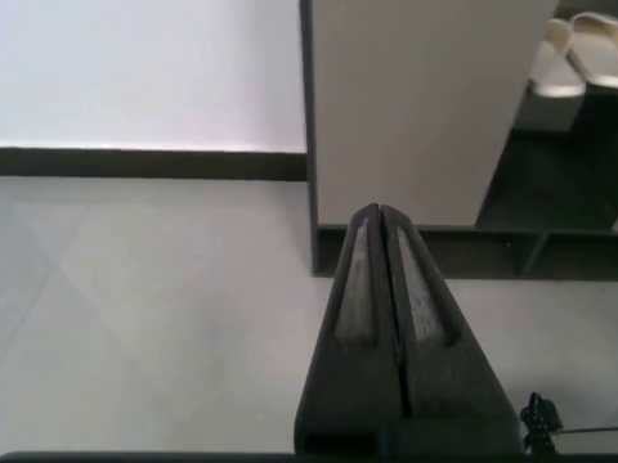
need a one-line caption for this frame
Wrist-camera view of a dark gripper in front of a grey panel and shelving on a pale floor.
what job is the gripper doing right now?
No clear task is visible; the gripper looks closed and isn't visibly handling anything.
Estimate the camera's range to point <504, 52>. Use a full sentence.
Point <504, 52> appears at a camera distance of 0.320 m.
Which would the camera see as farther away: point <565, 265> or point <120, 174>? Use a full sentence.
Of point <565, 265> and point <120, 174>, the more remote from the camera is point <120, 174>.
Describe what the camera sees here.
A dark gripper with its two fingers together points into the frame over a pale floor. Behind it are a white wall with a dark baseboard and a grey panel at the end of some dark shelving. White footwear sits on a shelf at the top right, and a small dark object with a thin wire or rod is at the bottom right.
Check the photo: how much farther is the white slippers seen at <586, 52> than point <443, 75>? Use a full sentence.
Behind point <443, 75>, at a greater camera distance, sits the white slippers seen at <586, 52>, by 0.073 m.
